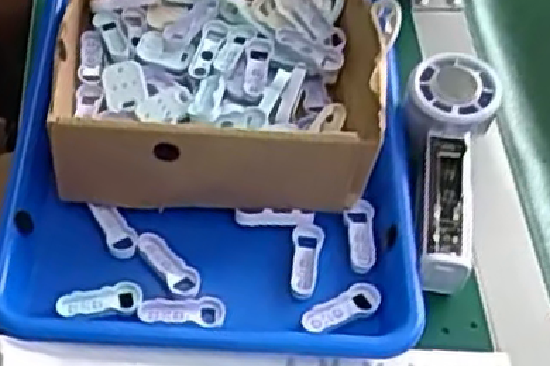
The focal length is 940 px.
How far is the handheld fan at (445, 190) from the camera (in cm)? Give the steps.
Endpoints: (465, 53), (425, 291)
True size: about 15.1 cm
Size in pixels = sqrt((465 - 425)^2 + (291 - 53)^2) = 241 px
Depth = focal length * true size / size in pixels = 940 * 15.1 / 241 = 58.9 cm
